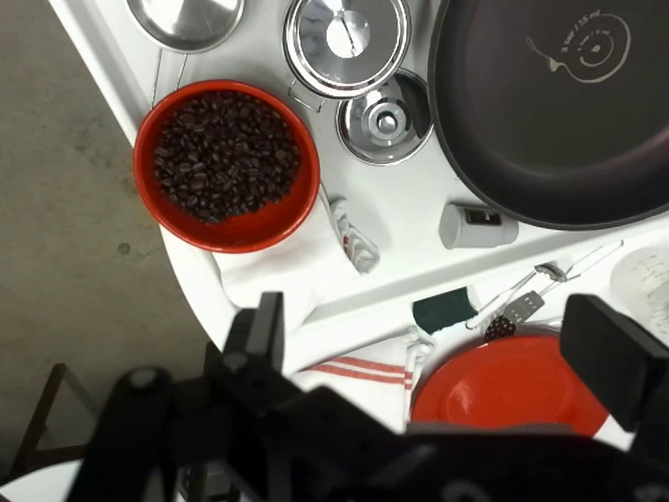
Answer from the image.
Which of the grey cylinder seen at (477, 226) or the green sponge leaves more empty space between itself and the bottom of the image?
the grey cylinder

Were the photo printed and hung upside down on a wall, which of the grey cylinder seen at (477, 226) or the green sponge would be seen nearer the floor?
the grey cylinder

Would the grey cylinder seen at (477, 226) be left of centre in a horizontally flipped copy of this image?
yes

